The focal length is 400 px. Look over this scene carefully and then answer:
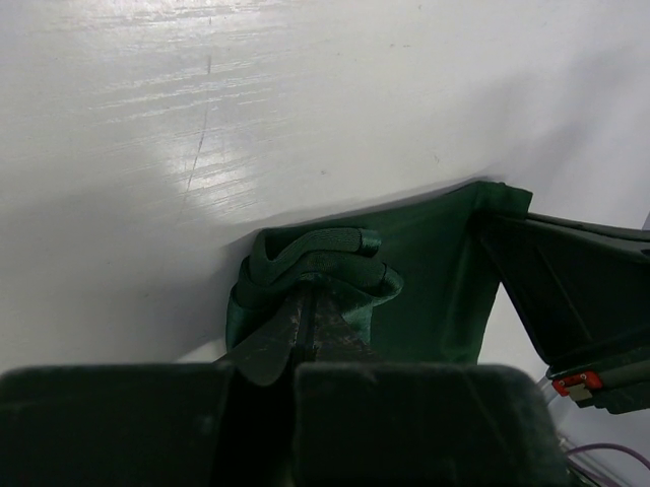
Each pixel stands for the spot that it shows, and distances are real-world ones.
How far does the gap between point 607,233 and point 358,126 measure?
129 mm

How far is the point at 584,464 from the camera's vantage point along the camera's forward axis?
2.289 feet

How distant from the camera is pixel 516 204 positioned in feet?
0.669

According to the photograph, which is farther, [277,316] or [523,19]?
[523,19]

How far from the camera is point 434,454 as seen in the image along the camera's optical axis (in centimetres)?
2.9

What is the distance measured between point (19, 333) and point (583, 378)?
203 mm

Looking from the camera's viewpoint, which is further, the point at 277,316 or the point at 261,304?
the point at 261,304

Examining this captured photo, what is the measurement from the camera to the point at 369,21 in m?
0.122

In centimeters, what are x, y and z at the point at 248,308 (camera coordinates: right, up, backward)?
(-2.7, -2.0, -13.3)

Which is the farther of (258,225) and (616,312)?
(616,312)

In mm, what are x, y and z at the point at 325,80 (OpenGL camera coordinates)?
(-1, 52, -122)

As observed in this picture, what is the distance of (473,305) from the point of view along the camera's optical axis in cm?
22.9

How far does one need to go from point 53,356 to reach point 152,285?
31mm

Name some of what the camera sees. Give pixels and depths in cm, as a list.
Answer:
- cloth (427, 274): 20.1 cm

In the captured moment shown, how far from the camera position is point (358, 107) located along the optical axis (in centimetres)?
13.4

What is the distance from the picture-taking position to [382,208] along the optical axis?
165 mm

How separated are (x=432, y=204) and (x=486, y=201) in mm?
40

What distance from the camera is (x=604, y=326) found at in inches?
6.62
